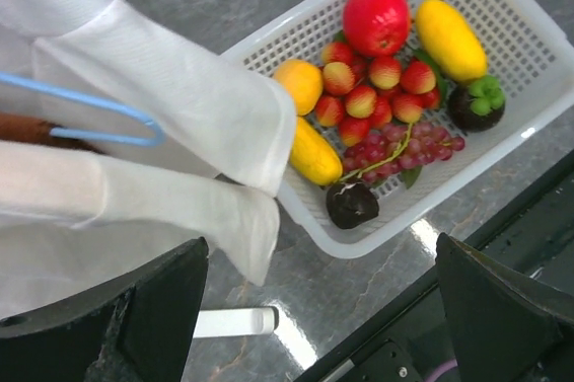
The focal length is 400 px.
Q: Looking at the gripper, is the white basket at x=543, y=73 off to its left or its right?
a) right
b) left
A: a)
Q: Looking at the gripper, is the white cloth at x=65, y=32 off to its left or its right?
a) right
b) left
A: b)
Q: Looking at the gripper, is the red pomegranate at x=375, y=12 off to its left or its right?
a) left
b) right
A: b)
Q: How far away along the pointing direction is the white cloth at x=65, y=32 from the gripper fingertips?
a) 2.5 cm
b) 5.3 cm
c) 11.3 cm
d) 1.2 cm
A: b)
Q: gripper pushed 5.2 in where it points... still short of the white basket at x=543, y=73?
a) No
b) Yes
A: b)
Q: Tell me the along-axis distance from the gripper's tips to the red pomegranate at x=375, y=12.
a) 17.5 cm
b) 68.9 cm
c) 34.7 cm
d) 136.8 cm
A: c)
